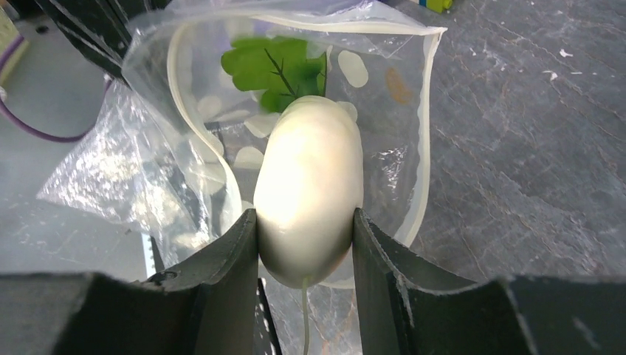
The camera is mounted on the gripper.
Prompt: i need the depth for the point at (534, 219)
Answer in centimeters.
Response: 26.3

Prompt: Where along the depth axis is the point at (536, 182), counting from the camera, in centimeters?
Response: 27.0

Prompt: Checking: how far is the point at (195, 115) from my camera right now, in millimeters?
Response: 168

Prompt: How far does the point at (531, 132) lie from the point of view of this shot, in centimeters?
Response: 28.2

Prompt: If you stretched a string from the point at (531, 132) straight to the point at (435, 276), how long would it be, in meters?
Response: 0.277

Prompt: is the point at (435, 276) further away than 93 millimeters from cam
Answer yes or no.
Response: no

